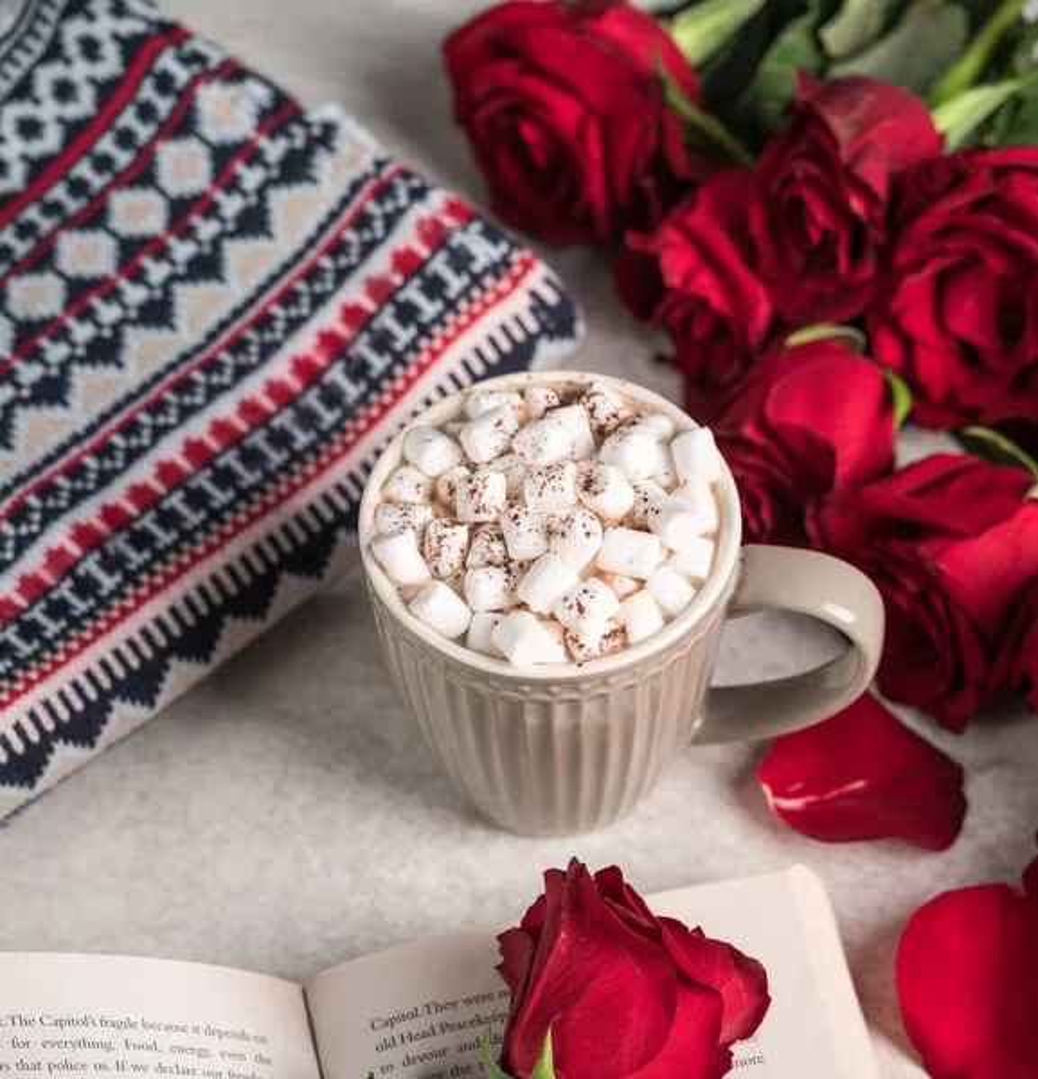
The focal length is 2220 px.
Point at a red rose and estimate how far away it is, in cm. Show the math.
Position in the image: (835, 193)
Edge pixels: (792, 321), (873, 80)
Apparent size = sqrt((873 - 792)^2 + (321 - 80)^2) = 254 px
Actual size ≈ 6.6 cm
Distance from the camera = focal length * actual size / apparent size = 2220 * 6.6 / 254 = 57.7 cm
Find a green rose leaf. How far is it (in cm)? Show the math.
Position in the image: (702, 123)
Edge pixels: (657, 76), (751, 168)
Apparent size = sqrt((751 - 657)^2 + (168 - 76)^2) = 132 px
Actual size ≈ 3.7 cm
Distance from the camera = focal length * actual size / apparent size = 2220 * 3.7 / 132 = 62.2 cm
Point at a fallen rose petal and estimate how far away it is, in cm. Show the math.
Position in the image: (864, 781)
Edge pixels: (761, 763), (965, 799)
Apparent size = sqrt((965 - 761)^2 + (799 - 763)^2) = 207 px
Actual size ≈ 5.3 cm
Distance from the camera = focal length * actual size / apparent size = 2220 * 5.3 / 207 = 56.8 cm
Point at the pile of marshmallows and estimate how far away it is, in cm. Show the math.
Position in the image: (551, 524)
Edge pixels: (371, 542), (716, 509)
Apparent size = sqrt((716 - 371)^2 + (542 - 509)^2) = 347 px
Actual size ≈ 7.8 cm
Distance from the camera = focal length * actual size / apparent size = 2220 * 7.8 / 347 = 49.9 cm
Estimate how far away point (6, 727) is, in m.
0.554
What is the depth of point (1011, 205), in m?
0.558
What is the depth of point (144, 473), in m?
0.588
